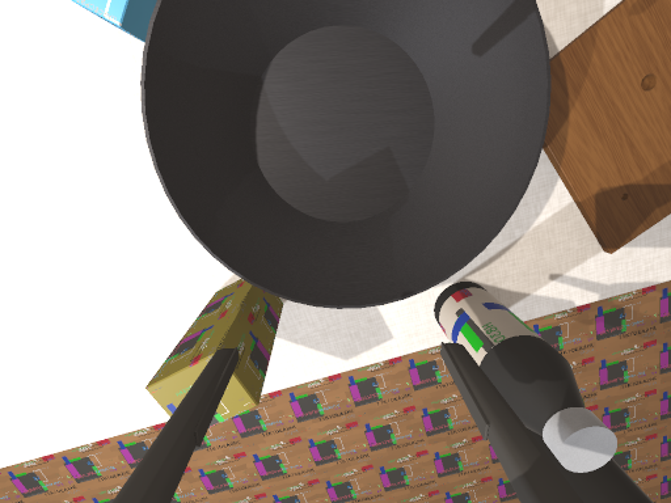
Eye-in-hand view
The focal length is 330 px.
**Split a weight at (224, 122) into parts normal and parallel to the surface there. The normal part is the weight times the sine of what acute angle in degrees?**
37

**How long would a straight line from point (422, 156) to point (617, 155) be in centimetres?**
16.2

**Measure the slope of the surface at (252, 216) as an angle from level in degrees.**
54

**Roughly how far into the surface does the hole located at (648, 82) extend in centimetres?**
0.7

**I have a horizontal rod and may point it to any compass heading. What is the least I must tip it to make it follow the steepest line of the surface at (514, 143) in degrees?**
59

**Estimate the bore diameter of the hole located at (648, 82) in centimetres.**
1.2

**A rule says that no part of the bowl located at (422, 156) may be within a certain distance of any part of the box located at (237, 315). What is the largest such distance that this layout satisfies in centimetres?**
1.7

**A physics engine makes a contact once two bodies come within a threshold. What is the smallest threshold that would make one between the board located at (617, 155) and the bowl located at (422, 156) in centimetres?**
4.8

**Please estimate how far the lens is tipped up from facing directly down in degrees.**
17

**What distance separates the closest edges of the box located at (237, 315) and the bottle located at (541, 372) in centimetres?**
14.3

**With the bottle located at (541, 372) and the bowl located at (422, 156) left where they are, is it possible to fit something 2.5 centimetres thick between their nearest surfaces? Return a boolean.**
true

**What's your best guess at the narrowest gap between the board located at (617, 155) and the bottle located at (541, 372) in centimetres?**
10.6

